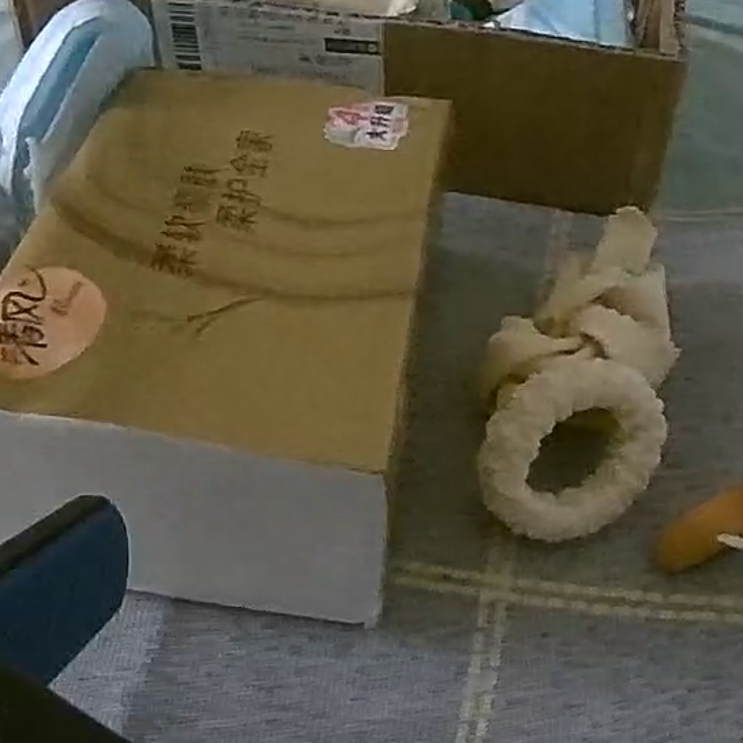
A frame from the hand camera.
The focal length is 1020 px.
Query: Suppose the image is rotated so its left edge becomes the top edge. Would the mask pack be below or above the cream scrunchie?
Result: Above.
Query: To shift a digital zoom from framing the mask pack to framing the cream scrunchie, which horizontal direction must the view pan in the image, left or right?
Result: Right.
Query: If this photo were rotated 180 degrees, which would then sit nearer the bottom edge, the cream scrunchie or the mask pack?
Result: The mask pack.
